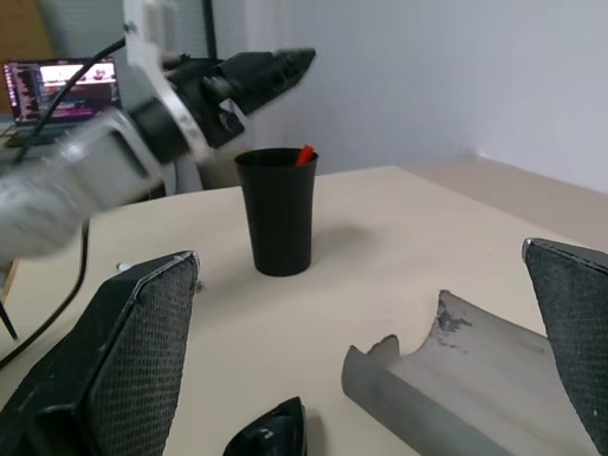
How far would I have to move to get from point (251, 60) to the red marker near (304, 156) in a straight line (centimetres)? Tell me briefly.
roughly 13.3 cm
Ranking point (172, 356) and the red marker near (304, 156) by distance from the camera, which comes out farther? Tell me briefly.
It would be the red marker near (304, 156).
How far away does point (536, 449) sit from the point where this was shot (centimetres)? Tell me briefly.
Looks like 25.7 cm.
